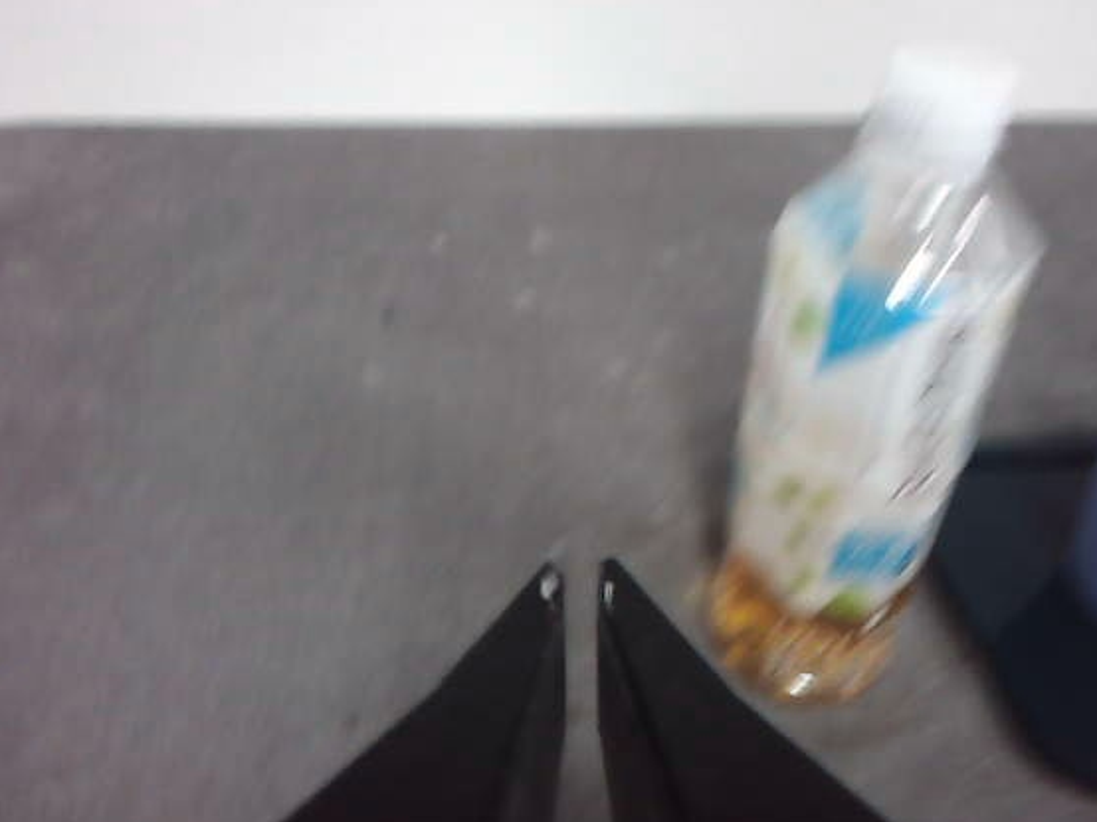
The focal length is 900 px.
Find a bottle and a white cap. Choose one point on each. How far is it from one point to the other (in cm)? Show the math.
Bottle: pixel (905, 254), depth ~ 21.1 cm
White cap: pixel (939, 109), depth ~ 20.0 cm
Offset in the image plane ~ 3.1 cm
Depth offset = 21.1 - 20.0 = 1.1 cm
Distance = sqrt(offset in the image plane**2 + depth offset**2) = sqrt(3.1**2 + 1.1**2) = 3.3 cm
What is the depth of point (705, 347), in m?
0.479
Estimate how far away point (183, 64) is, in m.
0.657
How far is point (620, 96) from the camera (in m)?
0.723
